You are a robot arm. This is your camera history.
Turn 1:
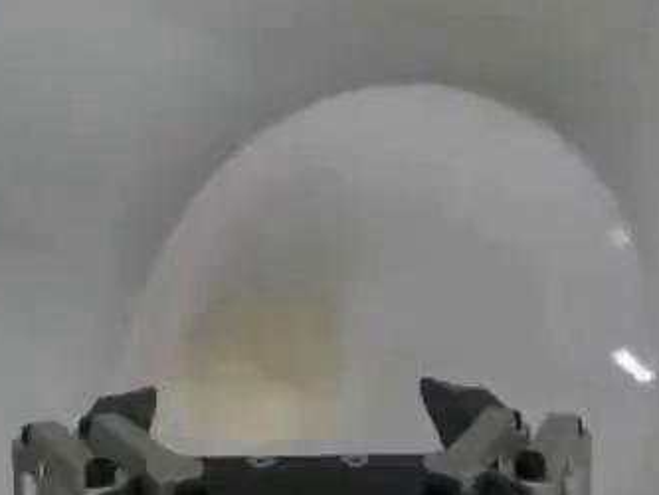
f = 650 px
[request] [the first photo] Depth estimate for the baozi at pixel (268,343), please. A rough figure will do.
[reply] 34 cm.
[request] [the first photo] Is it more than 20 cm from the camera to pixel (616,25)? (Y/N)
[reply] Y.
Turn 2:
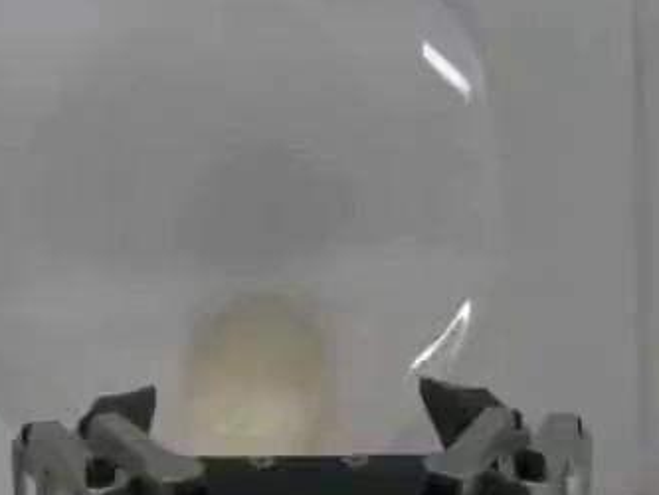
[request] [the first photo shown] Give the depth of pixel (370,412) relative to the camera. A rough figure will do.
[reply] About 36 cm from the camera.
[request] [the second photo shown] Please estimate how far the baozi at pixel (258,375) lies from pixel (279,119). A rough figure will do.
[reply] Best guess: 14 cm.
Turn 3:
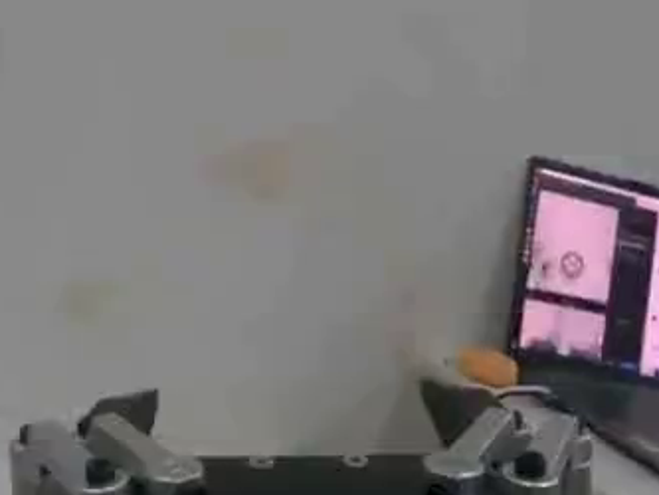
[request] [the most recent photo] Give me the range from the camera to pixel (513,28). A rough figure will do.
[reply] 78 cm or so.
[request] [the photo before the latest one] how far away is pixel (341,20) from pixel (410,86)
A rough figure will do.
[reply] Straight line: 5 cm.
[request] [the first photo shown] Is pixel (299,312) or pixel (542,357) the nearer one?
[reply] Pixel (299,312) is closer to the camera.
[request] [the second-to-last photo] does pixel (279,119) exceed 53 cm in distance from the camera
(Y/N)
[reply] N.
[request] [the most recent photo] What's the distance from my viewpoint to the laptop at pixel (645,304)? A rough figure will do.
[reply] Roughly 83 cm from the viewpoint.
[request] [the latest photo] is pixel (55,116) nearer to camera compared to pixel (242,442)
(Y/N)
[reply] Y.
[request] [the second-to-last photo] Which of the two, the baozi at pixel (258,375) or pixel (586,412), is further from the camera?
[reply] Pixel (586,412) is further away.
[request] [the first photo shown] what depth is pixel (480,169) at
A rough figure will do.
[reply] Pixel (480,169) sits about 37 cm away.
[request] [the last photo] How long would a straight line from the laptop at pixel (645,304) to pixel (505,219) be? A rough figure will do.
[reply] ~20 cm
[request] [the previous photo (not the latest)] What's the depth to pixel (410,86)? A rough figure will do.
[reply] Its depth is about 37 cm.
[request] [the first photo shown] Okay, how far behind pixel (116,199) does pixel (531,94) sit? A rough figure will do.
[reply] Pixel (531,94) is farther by 8 cm.
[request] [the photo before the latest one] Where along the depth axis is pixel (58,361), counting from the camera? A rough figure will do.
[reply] Close to 30 cm.
